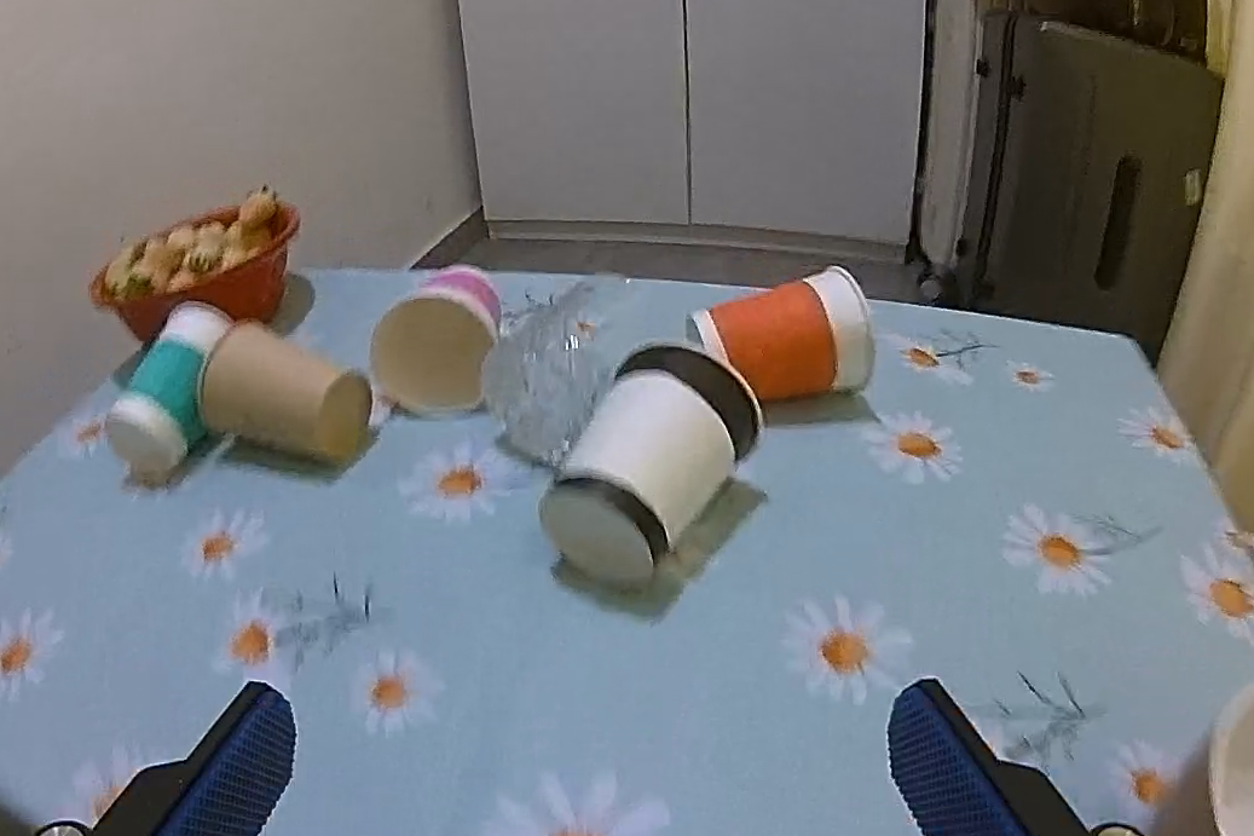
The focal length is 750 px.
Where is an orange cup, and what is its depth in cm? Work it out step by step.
Pixel: (799, 340)
Edge pixels: (770, 290), (805, 396)
Size in the image = sqrt((805 - 770)^2 + (396 - 290)^2) = 112 px
Real size ≈ 6.1 cm
Depth = focal length * real size / size in the image = 750 * 6.1 / 112 = 40.8 cm
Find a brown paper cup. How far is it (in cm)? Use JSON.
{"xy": [269, 390], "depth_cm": 37.6}
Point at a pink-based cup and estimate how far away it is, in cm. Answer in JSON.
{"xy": [429, 346], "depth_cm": 40.5}
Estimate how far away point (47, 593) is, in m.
0.331
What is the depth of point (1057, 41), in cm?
74.3
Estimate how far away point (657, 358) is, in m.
0.327
